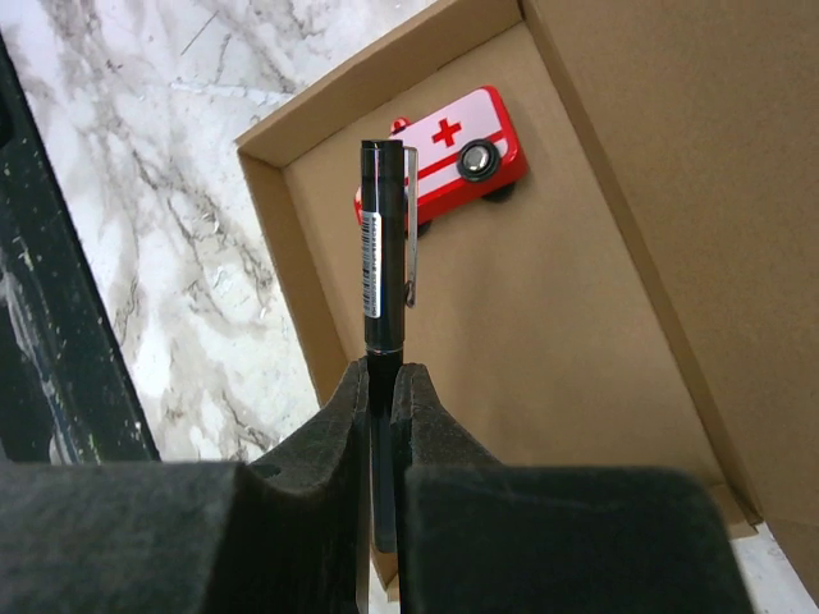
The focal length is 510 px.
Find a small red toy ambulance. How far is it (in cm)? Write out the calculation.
Position in the image: (470, 154)
Edges: (441, 109), (475, 199)
Size in the image = √((475 − 441)² + (199 − 109)²) = 96 px
Actual size ≈ 3.7 cm
Distance from the camera = focal length × actual size ÷ size in the image = 510 × 3.7 ÷ 96 = 19.7 cm
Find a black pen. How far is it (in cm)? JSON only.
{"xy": [388, 293], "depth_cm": 13.2}
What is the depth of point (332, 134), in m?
0.23
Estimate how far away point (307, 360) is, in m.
0.21
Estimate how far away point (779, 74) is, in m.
0.10
